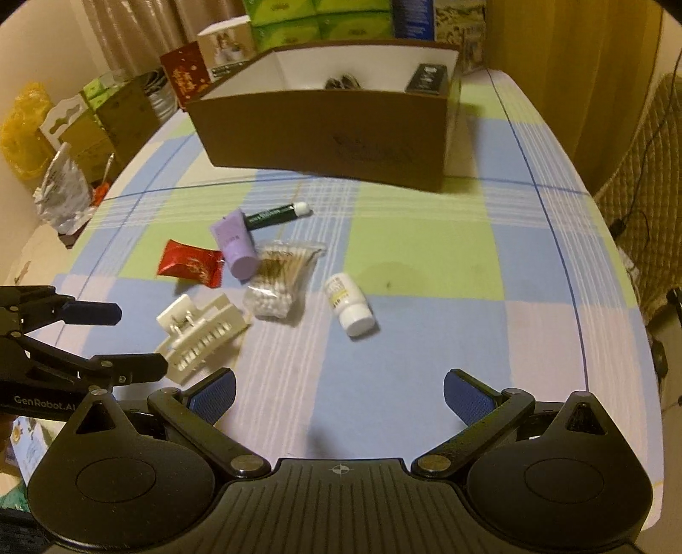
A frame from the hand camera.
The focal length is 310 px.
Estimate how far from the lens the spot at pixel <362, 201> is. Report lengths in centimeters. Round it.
34 cm
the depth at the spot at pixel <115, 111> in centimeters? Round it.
89 cm
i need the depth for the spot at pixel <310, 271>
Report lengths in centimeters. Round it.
30 cm
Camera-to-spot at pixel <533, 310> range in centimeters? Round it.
24 cm
